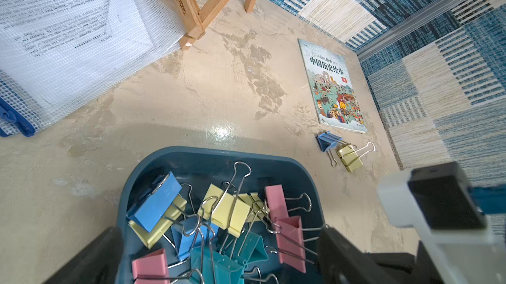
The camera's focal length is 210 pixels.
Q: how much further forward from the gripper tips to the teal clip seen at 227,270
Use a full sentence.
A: The forward offset of the teal clip seen at 227,270 from the gripper's fingertips along the tool axis is 5.1 cm.
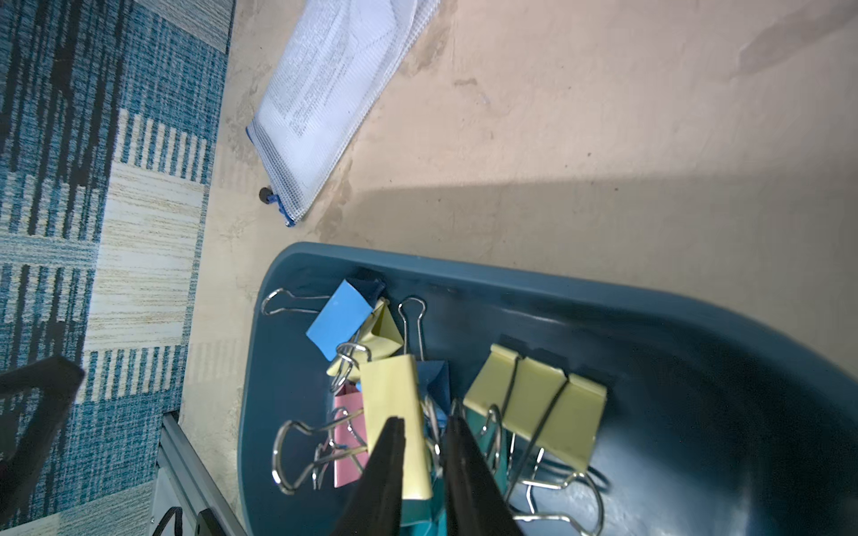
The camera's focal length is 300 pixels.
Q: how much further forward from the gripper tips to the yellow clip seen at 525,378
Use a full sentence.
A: The forward offset of the yellow clip seen at 525,378 from the gripper's fingertips along the tool axis is 3.9 cm.
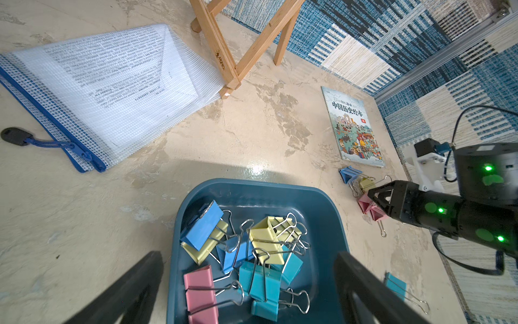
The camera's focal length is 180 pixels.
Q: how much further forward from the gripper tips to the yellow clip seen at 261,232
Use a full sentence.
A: The forward offset of the yellow clip seen at 261,232 from the gripper's fingertips along the tool axis is 10.4 cm.
